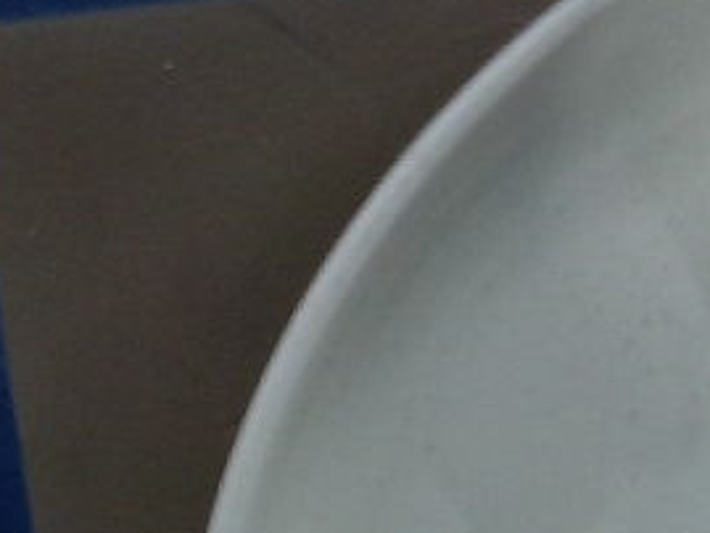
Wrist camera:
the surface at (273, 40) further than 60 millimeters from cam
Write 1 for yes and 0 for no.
1

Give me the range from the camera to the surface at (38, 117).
150 millimeters

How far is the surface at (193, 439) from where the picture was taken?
166 millimeters

